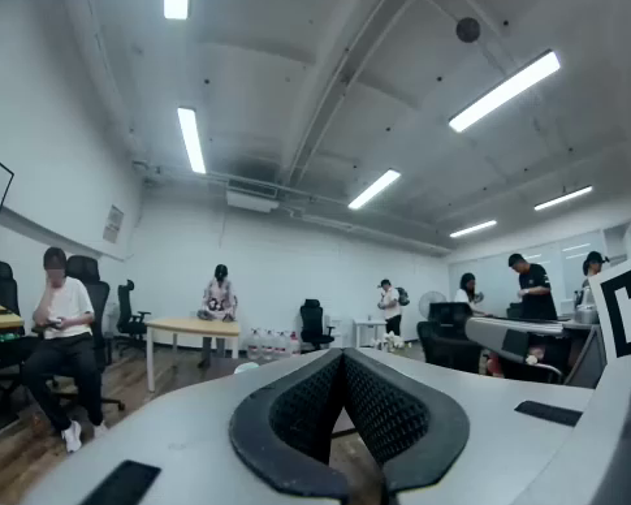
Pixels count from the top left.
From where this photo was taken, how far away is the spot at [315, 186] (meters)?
4.47 meters

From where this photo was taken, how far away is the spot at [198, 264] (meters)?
3.64 meters

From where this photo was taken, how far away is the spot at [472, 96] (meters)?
1.73 meters

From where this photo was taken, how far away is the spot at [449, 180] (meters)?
3.62 meters

